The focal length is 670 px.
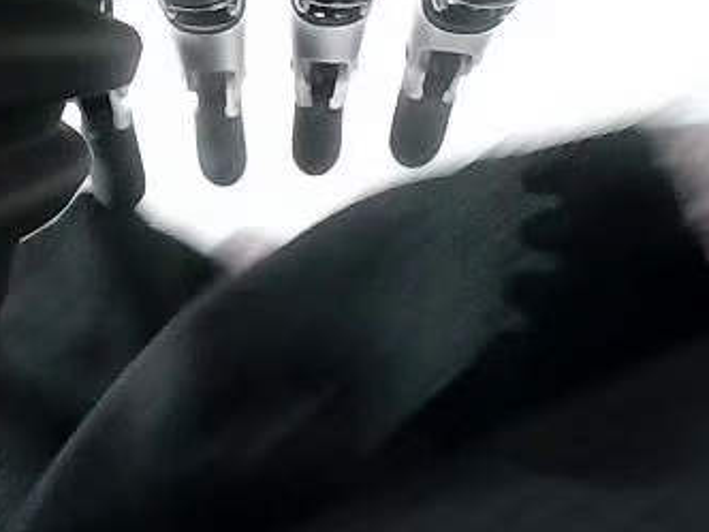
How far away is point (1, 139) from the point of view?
5.5 cm

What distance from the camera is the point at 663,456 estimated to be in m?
0.117

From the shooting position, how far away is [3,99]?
5.2 cm

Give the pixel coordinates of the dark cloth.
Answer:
(455,473)

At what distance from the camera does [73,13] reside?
0.055m
